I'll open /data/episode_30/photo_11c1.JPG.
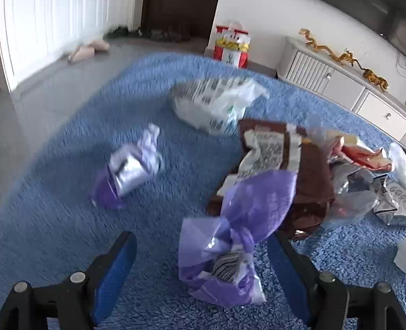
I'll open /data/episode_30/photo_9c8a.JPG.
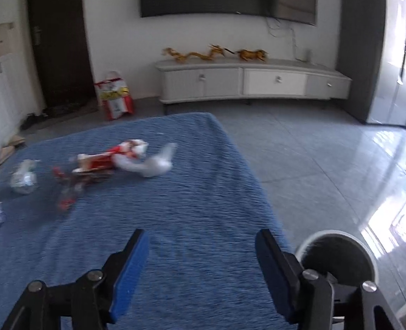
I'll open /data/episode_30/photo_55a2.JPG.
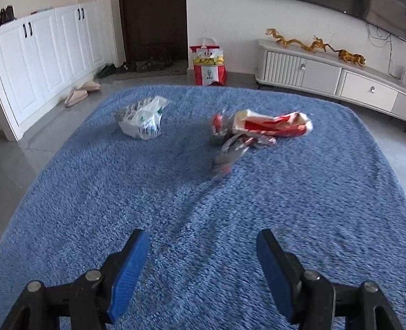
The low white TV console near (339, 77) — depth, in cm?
127.9 cm

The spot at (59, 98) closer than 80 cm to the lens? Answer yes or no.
no

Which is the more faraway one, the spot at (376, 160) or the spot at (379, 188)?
the spot at (376, 160)

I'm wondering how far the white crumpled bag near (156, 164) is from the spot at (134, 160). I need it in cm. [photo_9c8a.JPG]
4.0 cm

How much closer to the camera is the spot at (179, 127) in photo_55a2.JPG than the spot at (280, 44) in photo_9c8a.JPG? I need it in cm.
132.4 cm

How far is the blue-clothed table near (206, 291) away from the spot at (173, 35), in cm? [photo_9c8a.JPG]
179.5 cm

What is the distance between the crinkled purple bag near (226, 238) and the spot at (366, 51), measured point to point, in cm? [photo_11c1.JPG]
189.7 cm

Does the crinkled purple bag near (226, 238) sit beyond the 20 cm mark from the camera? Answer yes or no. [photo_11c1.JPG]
no

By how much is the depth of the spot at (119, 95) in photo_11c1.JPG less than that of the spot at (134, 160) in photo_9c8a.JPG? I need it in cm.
9.8 cm

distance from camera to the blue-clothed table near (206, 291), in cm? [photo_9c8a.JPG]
20.7 cm

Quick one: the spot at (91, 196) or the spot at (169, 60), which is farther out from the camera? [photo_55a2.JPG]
the spot at (169, 60)

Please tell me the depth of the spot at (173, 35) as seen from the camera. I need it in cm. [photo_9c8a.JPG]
152.5 cm

